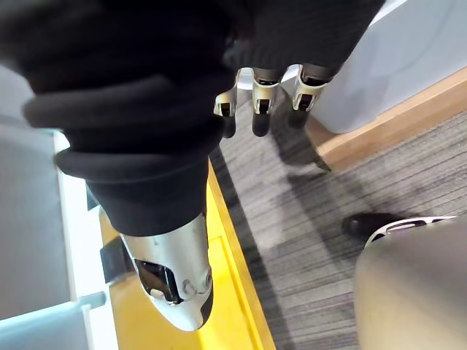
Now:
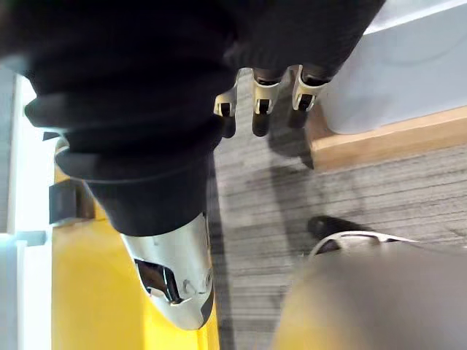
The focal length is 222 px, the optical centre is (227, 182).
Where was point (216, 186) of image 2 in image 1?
[242, 211]
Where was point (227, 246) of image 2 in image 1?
[267, 267]
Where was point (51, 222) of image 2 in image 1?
[106, 281]
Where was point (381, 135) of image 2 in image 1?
[381, 123]
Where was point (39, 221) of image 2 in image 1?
[97, 283]
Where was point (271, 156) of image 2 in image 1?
[286, 169]
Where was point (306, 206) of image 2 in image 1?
[335, 209]
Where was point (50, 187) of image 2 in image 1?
[101, 250]
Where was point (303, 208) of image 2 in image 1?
[333, 211]
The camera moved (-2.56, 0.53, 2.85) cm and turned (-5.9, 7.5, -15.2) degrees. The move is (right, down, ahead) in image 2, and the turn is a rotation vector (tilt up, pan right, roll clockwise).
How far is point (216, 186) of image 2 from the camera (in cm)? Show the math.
In image 1: (242, 211)
Lens distortion: small
With the camera's turn undone = (242, 211) rotated by (5.9, -7.5, 15.2) degrees = (208, 187)
Disparity in x = 208 − 216 = -8 px, too small to triangulate
Depth by eye ≈ 69.5 cm
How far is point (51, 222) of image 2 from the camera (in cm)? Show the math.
In image 1: (106, 281)
Lens distortion: small
With the camera's turn undone = (106, 281) rotated by (5.9, -7.5, 15.2) degrees = (50, 222)
Disparity in x = 50 − 51 = -1 px, too small to triangulate
Depth by eye ≈ 55.6 cm
